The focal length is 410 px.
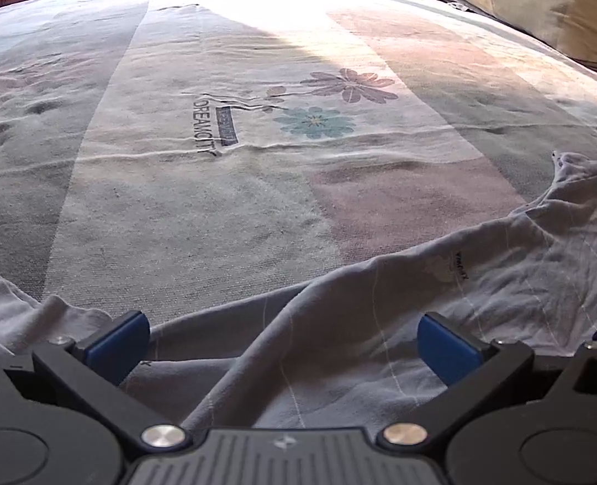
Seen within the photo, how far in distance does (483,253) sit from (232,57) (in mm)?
401

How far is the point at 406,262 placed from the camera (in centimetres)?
21.9

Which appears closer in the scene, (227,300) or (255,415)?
(255,415)

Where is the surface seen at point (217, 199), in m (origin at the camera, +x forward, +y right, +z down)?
(0.268, -0.054, -0.028)

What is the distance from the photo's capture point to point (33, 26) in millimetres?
668

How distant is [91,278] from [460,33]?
79.1cm

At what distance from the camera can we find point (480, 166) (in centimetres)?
33.0

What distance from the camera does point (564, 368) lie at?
8.0 cm

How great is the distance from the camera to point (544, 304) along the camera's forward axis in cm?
21.0

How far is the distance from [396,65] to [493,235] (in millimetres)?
345

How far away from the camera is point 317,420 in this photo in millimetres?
160

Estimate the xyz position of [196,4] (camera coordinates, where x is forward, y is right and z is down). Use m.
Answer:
(0.721, -0.207, -0.483)

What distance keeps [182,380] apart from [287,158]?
0.200 metres

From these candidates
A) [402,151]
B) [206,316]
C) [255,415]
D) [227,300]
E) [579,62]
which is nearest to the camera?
[255,415]

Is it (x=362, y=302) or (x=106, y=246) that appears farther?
(x=106, y=246)

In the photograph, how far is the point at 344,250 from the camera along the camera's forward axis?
24.3 cm

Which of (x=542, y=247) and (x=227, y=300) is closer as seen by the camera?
(x=227, y=300)

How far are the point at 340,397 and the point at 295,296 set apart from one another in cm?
5.1

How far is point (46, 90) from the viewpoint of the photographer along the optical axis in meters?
0.391

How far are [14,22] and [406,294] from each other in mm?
1087

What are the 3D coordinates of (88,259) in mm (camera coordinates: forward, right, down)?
(216, -121, 11)

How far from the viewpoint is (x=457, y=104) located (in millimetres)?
424

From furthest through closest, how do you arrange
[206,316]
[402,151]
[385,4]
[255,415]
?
[385,4] → [402,151] → [206,316] → [255,415]
